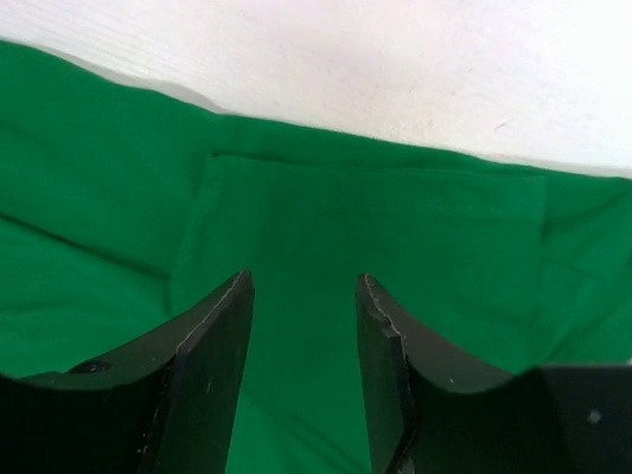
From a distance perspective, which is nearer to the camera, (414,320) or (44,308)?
(414,320)

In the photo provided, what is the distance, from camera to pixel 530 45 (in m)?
0.221

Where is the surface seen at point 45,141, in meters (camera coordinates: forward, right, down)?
(0.245, -0.143, -0.051)

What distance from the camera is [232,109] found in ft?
0.787

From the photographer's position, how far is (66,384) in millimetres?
59

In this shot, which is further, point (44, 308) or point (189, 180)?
point (44, 308)

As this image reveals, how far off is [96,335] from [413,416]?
0.755 feet

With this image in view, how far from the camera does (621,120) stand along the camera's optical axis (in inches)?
8.59

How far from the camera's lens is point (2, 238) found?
25.5cm

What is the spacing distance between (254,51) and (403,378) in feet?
0.674

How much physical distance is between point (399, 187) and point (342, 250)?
0.136 feet

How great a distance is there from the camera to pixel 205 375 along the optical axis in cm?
9.3

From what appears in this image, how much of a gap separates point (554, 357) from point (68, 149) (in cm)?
26.8

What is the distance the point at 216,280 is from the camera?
0.237 metres

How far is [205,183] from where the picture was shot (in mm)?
233

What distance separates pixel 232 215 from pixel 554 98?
0.167m

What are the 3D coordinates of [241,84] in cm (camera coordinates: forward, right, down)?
(23.8, -3.8, -7.8)

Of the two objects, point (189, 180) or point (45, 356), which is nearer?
point (189, 180)

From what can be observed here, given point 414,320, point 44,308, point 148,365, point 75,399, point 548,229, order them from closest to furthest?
point 75,399 → point 148,365 → point 414,320 → point 548,229 → point 44,308

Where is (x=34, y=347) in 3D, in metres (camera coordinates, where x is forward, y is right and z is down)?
(0.258, -0.156, 0.062)

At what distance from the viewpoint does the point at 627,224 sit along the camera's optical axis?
0.683 ft

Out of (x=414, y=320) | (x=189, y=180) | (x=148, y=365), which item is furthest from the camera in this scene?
(x=189, y=180)

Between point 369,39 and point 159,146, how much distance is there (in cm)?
11.8
